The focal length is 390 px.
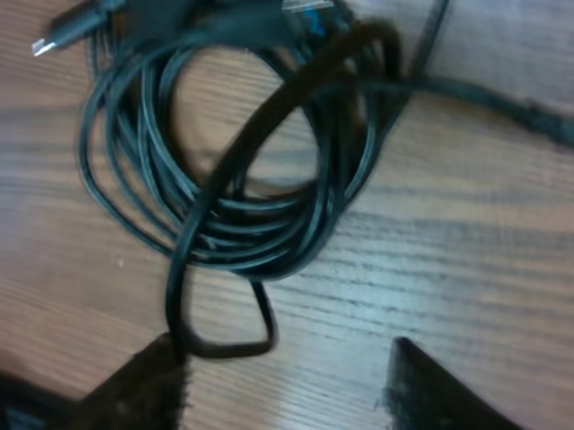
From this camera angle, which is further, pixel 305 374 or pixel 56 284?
pixel 56 284

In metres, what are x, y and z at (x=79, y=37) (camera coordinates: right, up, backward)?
(-0.087, 0.074, -0.162)

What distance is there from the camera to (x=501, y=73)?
0.126 m

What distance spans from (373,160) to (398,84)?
1.11 inches

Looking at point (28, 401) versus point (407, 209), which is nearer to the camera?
point (407, 209)

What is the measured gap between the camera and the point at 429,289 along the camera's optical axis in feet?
0.533

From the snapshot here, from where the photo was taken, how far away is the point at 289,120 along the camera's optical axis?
0.495 ft

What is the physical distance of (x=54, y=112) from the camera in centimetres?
18.0

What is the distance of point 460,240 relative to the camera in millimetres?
151

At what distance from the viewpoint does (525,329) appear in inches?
6.21

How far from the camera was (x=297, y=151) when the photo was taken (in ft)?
0.509

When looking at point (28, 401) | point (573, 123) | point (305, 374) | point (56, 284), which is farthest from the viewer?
point (28, 401)

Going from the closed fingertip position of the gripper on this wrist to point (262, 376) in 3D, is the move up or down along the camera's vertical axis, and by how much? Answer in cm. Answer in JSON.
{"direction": "down", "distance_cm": 5.2}

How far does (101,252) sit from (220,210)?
0.082m

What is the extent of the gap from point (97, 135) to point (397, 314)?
15.8 cm

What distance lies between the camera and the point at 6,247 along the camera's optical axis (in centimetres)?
22.4

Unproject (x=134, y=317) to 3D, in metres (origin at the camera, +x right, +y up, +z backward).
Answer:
(-0.085, -0.057, -0.217)

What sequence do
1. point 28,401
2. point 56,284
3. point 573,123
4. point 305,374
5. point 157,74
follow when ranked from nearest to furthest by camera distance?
point 573,123, point 157,74, point 305,374, point 56,284, point 28,401

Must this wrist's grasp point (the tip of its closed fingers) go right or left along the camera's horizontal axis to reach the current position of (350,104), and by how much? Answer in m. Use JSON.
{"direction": "right", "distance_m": 0.021}

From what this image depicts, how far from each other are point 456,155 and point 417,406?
95mm

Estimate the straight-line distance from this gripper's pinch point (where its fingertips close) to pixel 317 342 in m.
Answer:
0.099

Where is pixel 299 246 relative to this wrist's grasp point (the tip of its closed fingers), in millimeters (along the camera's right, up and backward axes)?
(4, 22, -63)

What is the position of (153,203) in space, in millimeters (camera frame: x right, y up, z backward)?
(-63, 5, -184)

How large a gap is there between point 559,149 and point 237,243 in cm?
12.4

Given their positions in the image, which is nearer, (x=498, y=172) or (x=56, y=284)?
(x=498, y=172)

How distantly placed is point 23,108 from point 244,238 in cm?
12.4

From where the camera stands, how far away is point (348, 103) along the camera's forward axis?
0.447ft
